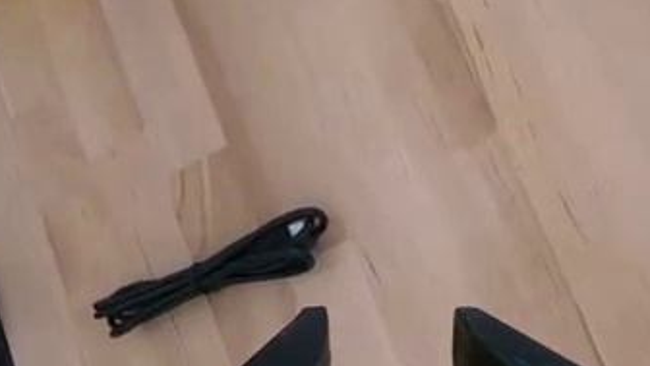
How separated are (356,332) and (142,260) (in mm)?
140

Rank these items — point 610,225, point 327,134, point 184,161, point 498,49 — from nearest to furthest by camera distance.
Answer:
point 610,225
point 498,49
point 327,134
point 184,161

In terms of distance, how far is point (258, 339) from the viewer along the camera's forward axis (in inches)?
13.62

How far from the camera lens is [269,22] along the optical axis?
0.363 metres

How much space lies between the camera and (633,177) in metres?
0.292

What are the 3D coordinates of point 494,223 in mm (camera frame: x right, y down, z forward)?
(85, 21, 310)

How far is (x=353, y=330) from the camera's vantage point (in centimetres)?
32.9

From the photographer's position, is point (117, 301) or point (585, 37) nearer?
point (585, 37)

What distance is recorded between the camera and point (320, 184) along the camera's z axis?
34.3 centimetres

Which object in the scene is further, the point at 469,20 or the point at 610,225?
the point at 469,20

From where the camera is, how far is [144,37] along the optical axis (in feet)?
1.282

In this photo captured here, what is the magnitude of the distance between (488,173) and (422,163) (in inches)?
1.34

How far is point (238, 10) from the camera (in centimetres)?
37.0

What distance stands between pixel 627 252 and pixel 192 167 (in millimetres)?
239

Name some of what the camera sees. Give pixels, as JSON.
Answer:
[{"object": "black cable", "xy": [209, 274]}]

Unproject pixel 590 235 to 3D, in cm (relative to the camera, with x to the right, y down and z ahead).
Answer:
(12.8, 2.5, 29.5)

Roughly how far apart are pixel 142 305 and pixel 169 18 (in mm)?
172

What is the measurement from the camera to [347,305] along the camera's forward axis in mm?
331
